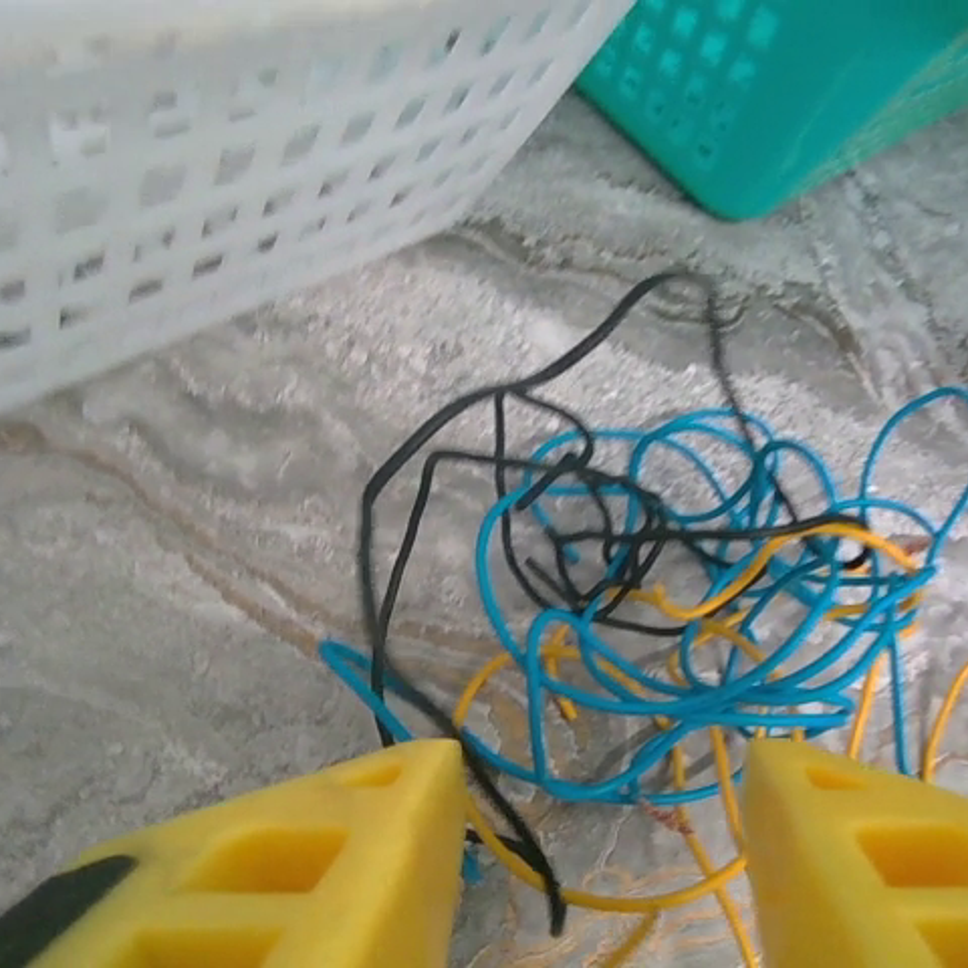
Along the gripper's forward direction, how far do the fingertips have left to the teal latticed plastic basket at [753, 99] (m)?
0.160 m
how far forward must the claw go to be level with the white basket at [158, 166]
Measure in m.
0.035 m
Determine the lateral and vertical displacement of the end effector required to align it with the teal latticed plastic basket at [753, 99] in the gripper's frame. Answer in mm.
right: 39 mm / up: 74 mm
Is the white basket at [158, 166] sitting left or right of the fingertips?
left
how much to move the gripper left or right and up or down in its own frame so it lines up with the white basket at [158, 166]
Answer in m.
left: 0.055 m / up: 0.065 m
